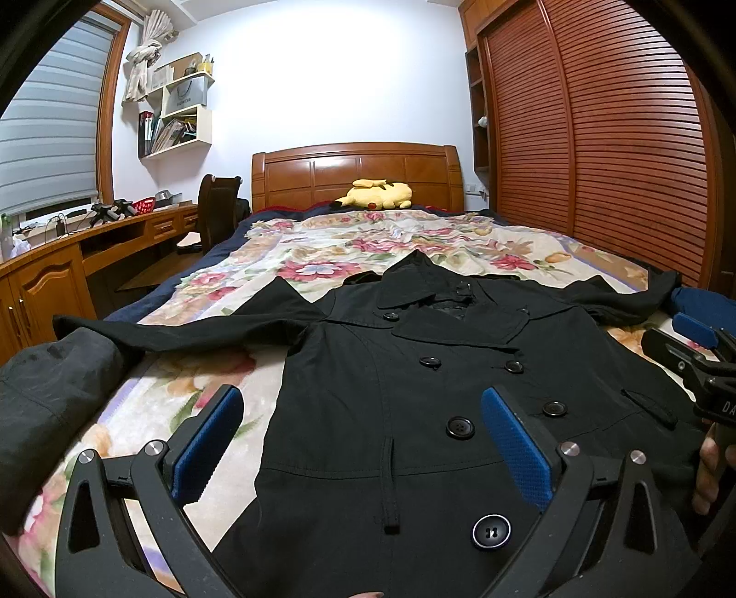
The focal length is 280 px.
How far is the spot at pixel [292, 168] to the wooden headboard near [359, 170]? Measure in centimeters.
43 centimeters
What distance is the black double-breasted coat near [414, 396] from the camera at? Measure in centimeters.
24 centimeters
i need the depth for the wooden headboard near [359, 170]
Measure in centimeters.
167 centimeters
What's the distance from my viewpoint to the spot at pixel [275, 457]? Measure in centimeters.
18 centimeters
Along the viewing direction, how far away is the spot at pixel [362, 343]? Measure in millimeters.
303 millimeters
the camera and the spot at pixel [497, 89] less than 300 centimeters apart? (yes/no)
yes
